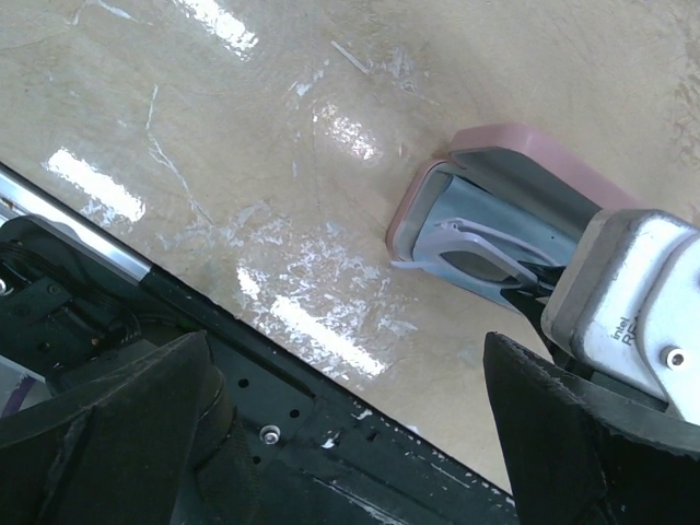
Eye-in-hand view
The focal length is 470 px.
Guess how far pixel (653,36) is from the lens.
12.0 inches
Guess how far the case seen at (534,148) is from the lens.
8.4 inches
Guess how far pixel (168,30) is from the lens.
9.6 inches
